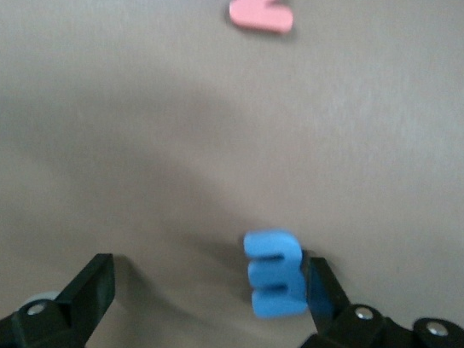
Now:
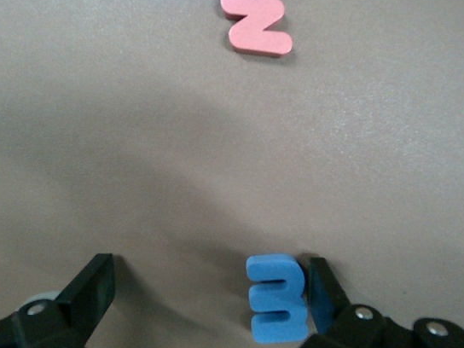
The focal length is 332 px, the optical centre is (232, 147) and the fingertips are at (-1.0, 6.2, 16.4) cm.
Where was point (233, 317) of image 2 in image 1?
[231, 308]
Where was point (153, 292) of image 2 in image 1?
[153, 284]
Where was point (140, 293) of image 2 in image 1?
[140, 285]
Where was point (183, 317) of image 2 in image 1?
[183, 309]
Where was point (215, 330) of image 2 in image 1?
[214, 322]
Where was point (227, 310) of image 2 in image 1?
[225, 302]
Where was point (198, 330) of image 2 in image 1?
[197, 322]
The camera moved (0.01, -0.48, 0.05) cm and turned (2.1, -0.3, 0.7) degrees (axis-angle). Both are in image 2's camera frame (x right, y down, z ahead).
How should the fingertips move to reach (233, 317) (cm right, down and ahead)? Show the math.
In image 1: (231, 308)
Lens distortion: too large to triangulate
Estimated depth ~ 14.4 cm
Right of the camera = (x - centre x) * depth / focal length = (233 - 232) * 14.4 / 332 = 0.0 cm
Down from the camera = (y - centre y) * depth / focal length = (317 - 147) * 14.4 / 332 = 7.4 cm
Offset = (right, down, depth) - fingertips = (0.0, 7.4, 14.4) - (-1.0, 6.2, 16.4) = (1.0, 1.2, -2.0) cm
Between the fingers? maybe
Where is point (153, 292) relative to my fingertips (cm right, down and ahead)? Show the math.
In image 1: (153, 284)
Lens distortion: small
Without the rotation = (153, 284) rotated by (-2.1, 0.3, -0.7) degrees = (155, 299)
Parallax in y = 299 - 292 = 7 px, too small to triangulate
Estimated depth ~ 14.4 cm
Right of the camera = (x - centre x) * depth / focal length = (153 - 232) * 14.4 / 332 = -3.4 cm
Down from the camera = (y - centre y) * depth / focal length = (292 - 147) * 14.4 / 332 = 6.3 cm
Offset = (right, down, depth) - fingertips = (-3.4, 6.3, 14.4) - (-1.0, 6.2, 16.4) = (-2.4, 0.1, -2.0) cm
Between the fingers? maybe
